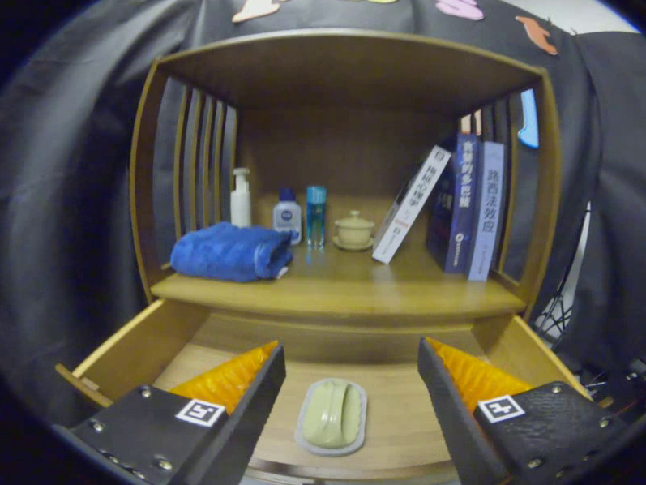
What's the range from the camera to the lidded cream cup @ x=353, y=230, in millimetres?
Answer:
The range from the camera to the lidded cream cup @ x=353, y=230 is 518 mm.
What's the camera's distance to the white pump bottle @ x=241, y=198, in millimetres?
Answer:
The depth of the white pump bottle @ x=241, y=198 is 533 mm.
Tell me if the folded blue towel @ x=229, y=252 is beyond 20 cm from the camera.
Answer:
Yes.
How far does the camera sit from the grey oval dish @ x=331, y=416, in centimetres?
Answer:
The grey oval dish @ x=331, y=416 sits 20.5 cm from the camera.
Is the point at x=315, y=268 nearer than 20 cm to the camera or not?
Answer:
No.
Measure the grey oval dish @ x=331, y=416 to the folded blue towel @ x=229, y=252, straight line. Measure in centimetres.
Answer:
The direct distance between the grey oval dish @ x=331, y=416 and the folded blue towel @ x=229, y=252 works out to 26.7 cm.
